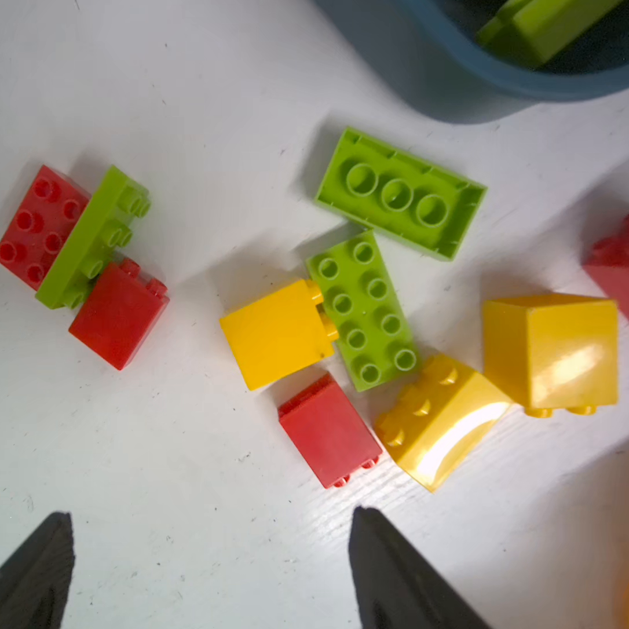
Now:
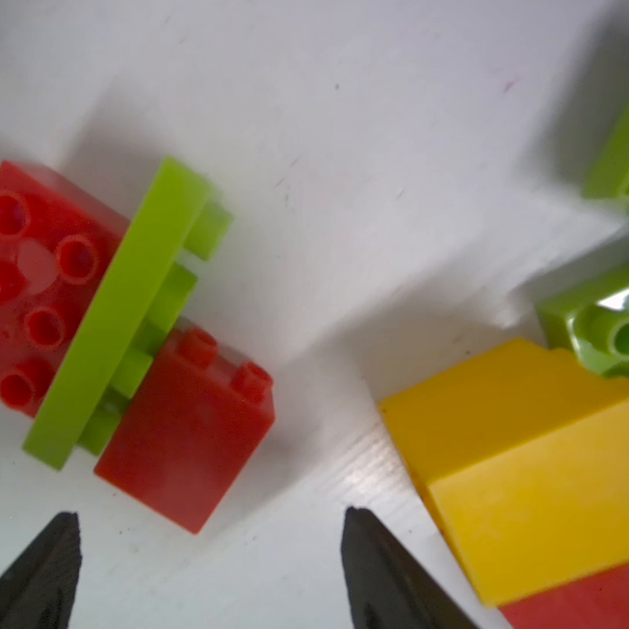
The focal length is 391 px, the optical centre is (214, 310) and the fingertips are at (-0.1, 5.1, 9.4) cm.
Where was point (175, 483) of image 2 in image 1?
[110, 339]
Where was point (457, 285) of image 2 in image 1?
[264, 247]
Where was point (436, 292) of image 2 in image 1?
[254, 250]
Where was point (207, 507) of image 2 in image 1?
[126, 354]
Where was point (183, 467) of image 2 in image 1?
[115, 329]
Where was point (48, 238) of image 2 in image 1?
[59, 200]
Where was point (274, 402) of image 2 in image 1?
[168, 301]
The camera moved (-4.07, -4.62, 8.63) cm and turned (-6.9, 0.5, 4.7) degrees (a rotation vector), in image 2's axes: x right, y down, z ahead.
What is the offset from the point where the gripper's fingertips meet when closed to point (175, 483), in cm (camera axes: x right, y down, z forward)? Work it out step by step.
Match in image 1: (110, 339)
Lens distortion: small
With the camera's turn undone = (110, 339) rotated by (6.9, -0.5, -4.7) degrees = (107, 300)
Parallax in y = 300 − 483 = -183 px
Pixels from centre = 300 − 310 = -10 px
Depth = (focal length × move down − pixels from centre × move ahead) ÷ parallax = (391 × (-4.62) − (-10) × 8.63) ÷ (-183) = (-1806.42 − (-86.3)) ÷ (-183) = -1720.12 ÷ (-183) = 9.4 cm
Right of the camera ≈ -0.9 cm
Down from the camera ≈ 3.9 cm
Offset = (right, down, depth) − fingertips = (-0.9, 3.9, 9.4) − (-0.1, 5.1, 9.4) = (-0.8, -1.2, 0.0) cm
Would the fingertips close on that exact spot? maybe
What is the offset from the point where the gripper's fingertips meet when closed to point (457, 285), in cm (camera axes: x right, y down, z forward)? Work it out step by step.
Match in image 1: (264, 247)
Lens distortion: small
With the camera's turn undone = (264, 247) rotated by (6.9, -0.5, -4.7) degrees = (254, 194)
Parallax in x = 254 − 457 = -203 px
Pixels from centre = 254 − 214 = 40 px
Depth = (focal length × move right − pixels from centre × move ahead) ÷ parallax = (391 × (-4.07) − 40 × 8.63) ÷ (-203) = (-1591.37 − 345.2) ÷ (-203) = -1936.57 ÷ (-203) = 9.5 cm
Right of the camera = (x − centre x) × depth ÷ focal length = (457 − 214) × 9.5 ÷ 391 = 5.9 cm
Down from the camera = (y − centre y) × depth ÷ focal length = (285 − 310) × 9.5 ÷ 391 = -0.6 cm
Offset = (right, down, depth) − fingertips = (5.9, -0.6, 9.5) − (-0.1, 5.1, 9.4) = (6.0, -5.7, 0.1) cm
Would the fingertips close on that exact spot? no
